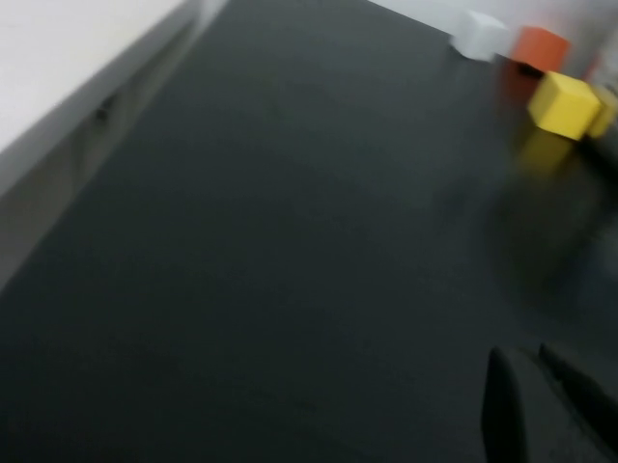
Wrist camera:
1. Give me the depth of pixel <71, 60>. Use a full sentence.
The range from the camera to pixel <71, 60> is 422 mm.
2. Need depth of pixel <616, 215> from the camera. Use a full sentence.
From the viewpoint of this photo, pixel <616, 215> is 415 mm away.
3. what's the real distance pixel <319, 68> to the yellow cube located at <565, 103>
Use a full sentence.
The Euclidean distance from pixel <319, 68> to the yellow cube located at <565, 103> measures 214 mm.
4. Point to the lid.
I can't find the lid in this picture.
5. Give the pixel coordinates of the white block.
<480, 34>
